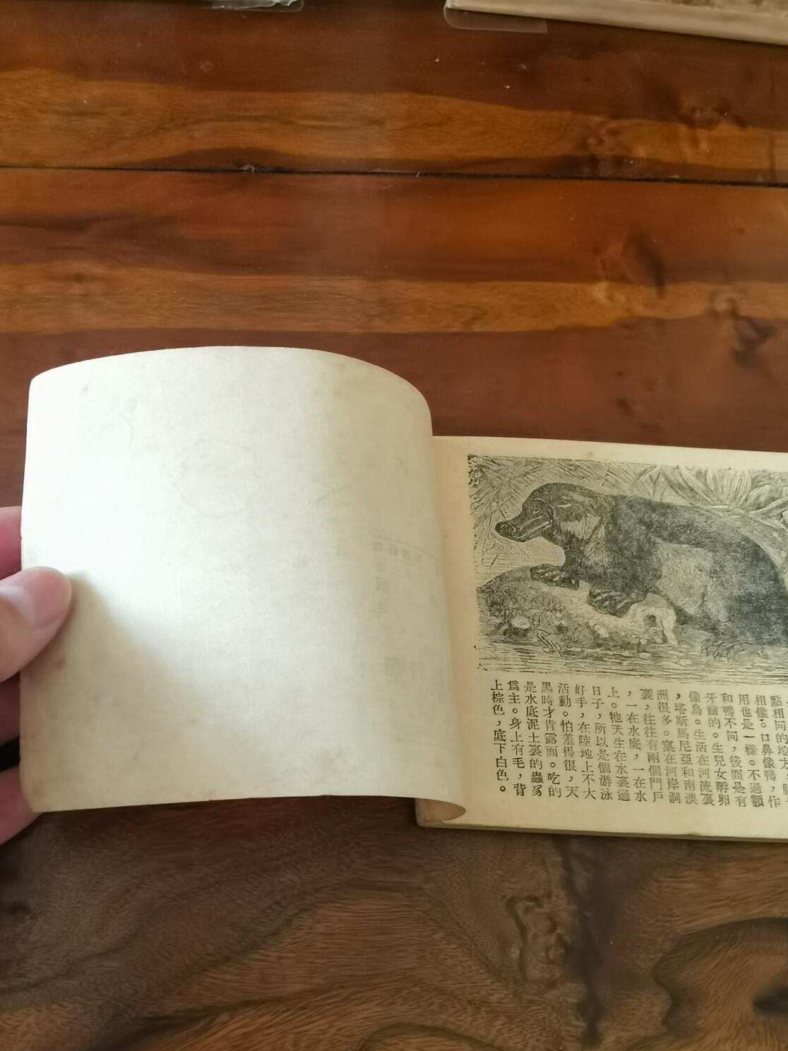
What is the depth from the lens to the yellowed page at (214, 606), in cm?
24.9
